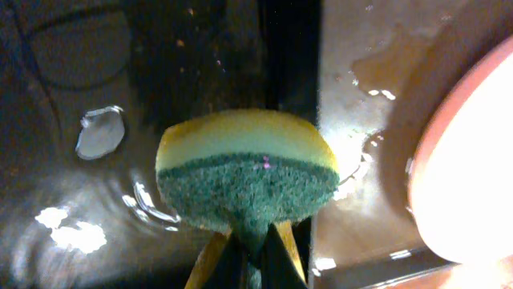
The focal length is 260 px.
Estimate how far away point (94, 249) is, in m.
0.14
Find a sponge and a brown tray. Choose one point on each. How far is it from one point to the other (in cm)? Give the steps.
Sponge: pixel (244, 169), depth ~ 7.1 cm
Brown tray: pixel (361, 96), depth ~ 14.1 cm
Offset across the image ~ 6.8 cm
Depth offset = 14.1 - 7.1 = 7.0 cm
Total distance = sqrt(offset across the image**2 + depth offset**2) = sqrt(6.8**2 + 7.0**2) = 9.8 cm
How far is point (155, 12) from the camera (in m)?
0.10
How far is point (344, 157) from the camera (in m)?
0.16
